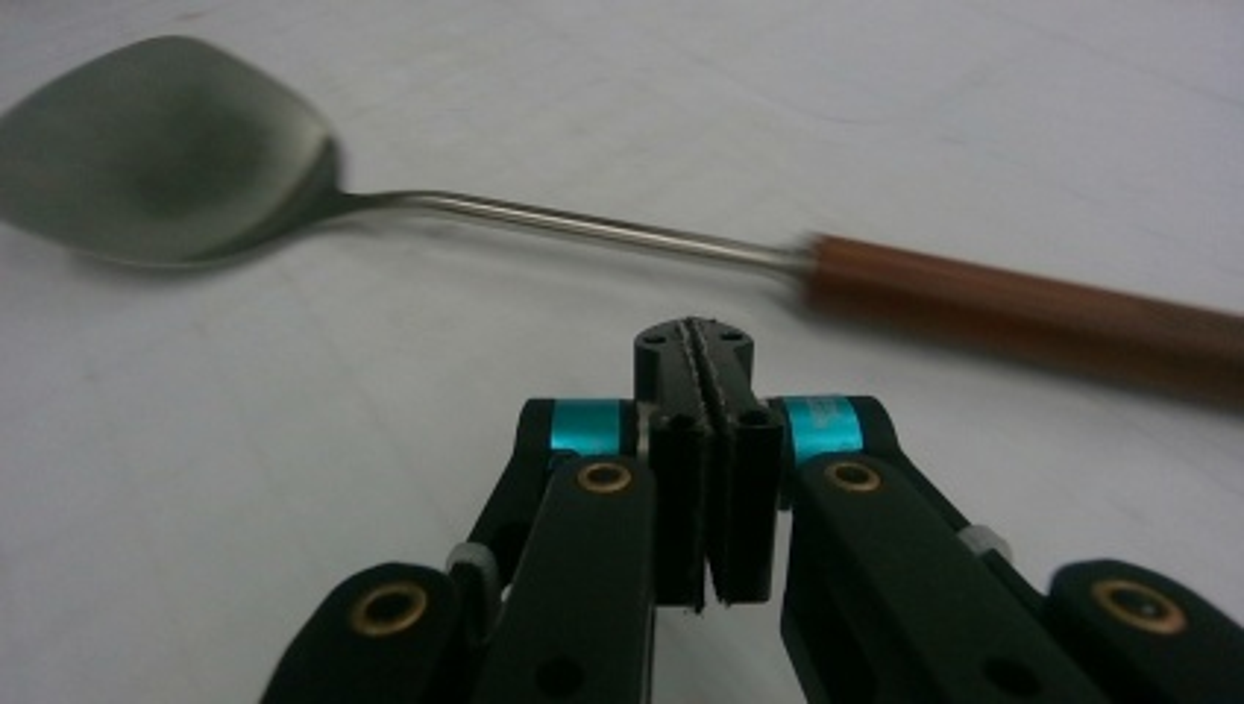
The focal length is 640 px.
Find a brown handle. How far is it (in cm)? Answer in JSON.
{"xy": [1151, 344], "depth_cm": 12.5}
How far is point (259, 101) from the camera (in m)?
0.21
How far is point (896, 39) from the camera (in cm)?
22.1
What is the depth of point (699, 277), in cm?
15.8
